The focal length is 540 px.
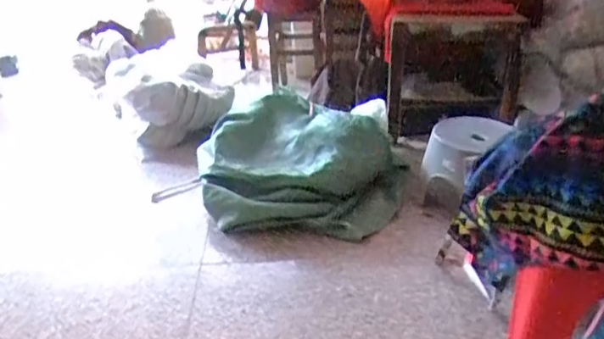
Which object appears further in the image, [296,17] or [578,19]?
[296,17]

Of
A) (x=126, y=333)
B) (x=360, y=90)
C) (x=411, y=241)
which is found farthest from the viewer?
(x=360, y=90)

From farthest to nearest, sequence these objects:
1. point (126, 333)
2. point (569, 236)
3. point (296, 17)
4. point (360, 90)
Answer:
point (296, 17) → point (360, 90) → point (126, 333) → point (569, 236)

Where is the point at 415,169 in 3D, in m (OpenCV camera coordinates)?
(0.346, -0.001, 1.661)

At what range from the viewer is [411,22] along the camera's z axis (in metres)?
1.908

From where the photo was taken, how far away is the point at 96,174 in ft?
6.891

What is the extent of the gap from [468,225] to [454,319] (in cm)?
21.6

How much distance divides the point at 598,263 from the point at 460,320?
0.373 meters

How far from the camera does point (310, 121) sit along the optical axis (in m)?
1.823

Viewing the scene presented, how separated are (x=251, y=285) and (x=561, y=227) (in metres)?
0.728

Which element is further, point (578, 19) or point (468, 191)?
point (578, 19)

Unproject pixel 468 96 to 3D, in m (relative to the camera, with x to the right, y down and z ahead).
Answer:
(0.611, -0.269, 1.993)

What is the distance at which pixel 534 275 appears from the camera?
3.300ft

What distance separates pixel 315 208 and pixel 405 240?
25.8 centimetres

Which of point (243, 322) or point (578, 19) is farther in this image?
point (578, 19)

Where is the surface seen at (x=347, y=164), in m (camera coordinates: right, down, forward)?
(0.135, -0.014, 1.616)

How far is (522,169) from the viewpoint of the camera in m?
0.913

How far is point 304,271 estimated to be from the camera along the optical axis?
1348 mm

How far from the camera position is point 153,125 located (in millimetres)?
2150

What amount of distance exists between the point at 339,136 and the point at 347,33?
3.015 feet

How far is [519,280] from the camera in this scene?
104.5 cm

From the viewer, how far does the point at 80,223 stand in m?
1.971

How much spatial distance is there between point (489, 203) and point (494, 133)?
0.569 meters
